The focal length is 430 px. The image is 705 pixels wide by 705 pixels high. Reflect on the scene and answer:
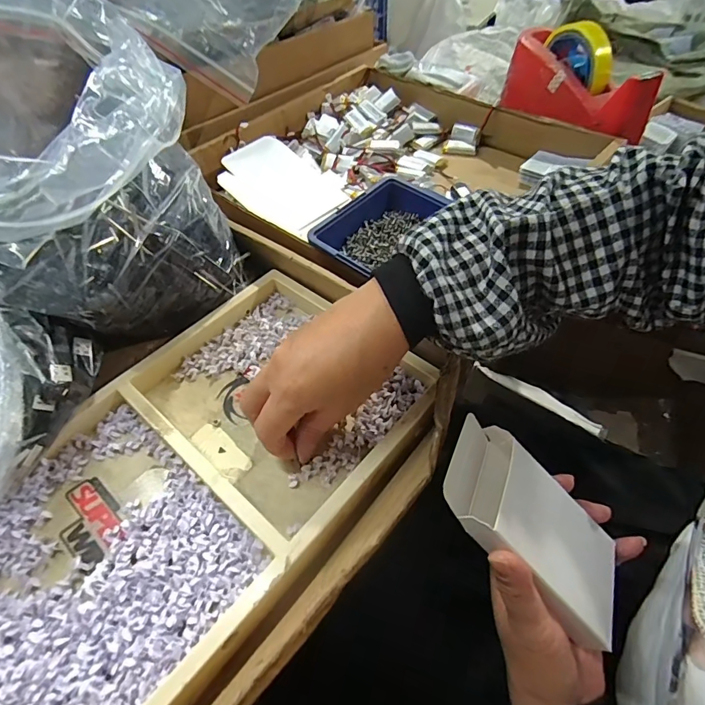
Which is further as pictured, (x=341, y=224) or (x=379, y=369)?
(x=341, y=224)

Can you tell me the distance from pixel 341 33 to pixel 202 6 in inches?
8.58

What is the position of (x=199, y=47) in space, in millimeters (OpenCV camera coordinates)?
(-162, -323, 451)

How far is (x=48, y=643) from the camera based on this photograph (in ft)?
0.762

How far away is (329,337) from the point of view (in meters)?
0.256

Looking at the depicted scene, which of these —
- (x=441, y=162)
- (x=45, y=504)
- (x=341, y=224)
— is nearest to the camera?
(x=45, y=504)

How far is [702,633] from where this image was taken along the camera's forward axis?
0.221 meters

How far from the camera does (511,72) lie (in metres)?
0.564

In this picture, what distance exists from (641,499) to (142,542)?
17.18 inches

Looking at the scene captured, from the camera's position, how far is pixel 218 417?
0.329 m

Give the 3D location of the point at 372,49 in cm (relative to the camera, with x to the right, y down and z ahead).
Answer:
(3.0, -46.0, 64.9)

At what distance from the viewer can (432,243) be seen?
243 millimetres

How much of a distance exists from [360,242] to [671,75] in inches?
49.27

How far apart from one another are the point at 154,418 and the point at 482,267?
0.240 m

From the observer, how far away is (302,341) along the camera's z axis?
26.3cm

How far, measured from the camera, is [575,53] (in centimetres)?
49.9

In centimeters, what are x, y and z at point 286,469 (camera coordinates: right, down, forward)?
(-4.5, 8.0, 29.9)

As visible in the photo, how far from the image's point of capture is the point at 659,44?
46.93 inches

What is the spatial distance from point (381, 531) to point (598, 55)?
0.577 metres

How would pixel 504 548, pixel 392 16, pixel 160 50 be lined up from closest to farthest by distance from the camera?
pixel 504 548
pixel 160 50
pixel 392 16

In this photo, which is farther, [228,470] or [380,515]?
[228,470]

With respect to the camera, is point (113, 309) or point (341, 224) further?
point (341, 224)

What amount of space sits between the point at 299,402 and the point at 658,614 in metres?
0.293
